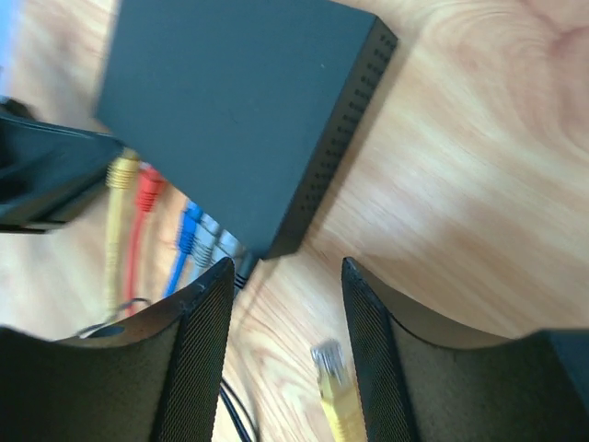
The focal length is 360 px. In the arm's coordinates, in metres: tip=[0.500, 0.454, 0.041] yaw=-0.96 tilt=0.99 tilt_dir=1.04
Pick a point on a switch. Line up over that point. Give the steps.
Switch: at (239, 101)
Spot straight below the gripper: (309, 263)
Offset right in the picture ~ -0.015 m
Offset up in the picture ~ 0.069 m
Picture right, in the arm's axes = (cos(yaw), sin(yaw)) = (cos(-0.96), sin(-0.96)) = (0.574, -0.819)
Picture up, in the arm's axes = (-sin(yaw), cos(yaw)) = (0.819, 0.574)
Move = offset right * picture right + offset up * picture up = -0.015 * (0.574, -0.819) + 0.069 * (0.819, 0.574) = (0.048, 0.052) m
Target = tip + move = (0.500, 0.454) + (0.048, 0.052) = (0.548, 0.506) m
Distance to move = sqrt(0.048**2 + 0.052**2) = 0.071 m
Lined up before moving (within 0.02 m)? 0.071 >= 0.02, so no
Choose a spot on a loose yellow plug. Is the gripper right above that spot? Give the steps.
Loose yellow plug: at (331, 387)
Spot straight below the gripper: (309, 263)
Offset right in the picture ~ 0.011 m
Offset up in the picture ~ -0.054 m
Picture right, in the arm's axes = (cos(yaw), sin(yaw)) = (cos(-0.96), sin(-0.96)) = (0.574, -0.819)
Picture up, in the arm's axes = (-sin(yaw), cos(yaw)) = (0.819, 0.574)
Move = offset right * picture right + offset up * picture up = 0.011 * (0.574, -0.819) + (-0.054) * (0.819, 0.574) = (-0.038, -0.040) m
Target = tip + move = (0.500, 0.454) + (-0.038, -0.040) = (0.462, 0.414) m
Distance to move = sqrt((-0.038)**2 + (-0.040)**2) = 0.055 m
Lined up (within 0.02 m)? 0.055 >= 0.02, so no
